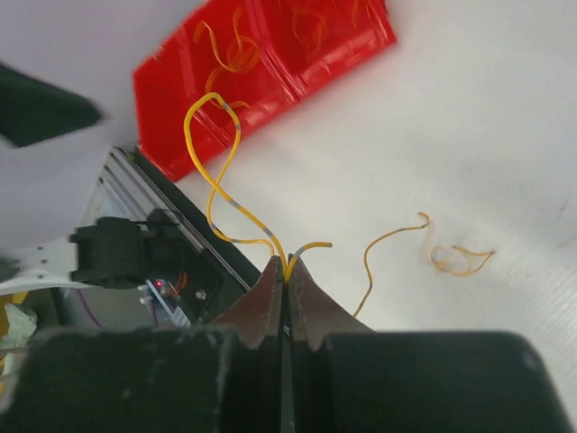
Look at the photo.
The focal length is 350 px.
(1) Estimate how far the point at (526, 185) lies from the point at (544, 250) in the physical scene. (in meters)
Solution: 0.056 m
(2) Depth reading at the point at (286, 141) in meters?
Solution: Depth: 0.448 m.
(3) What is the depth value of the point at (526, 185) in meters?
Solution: Maybe 0.295 m.
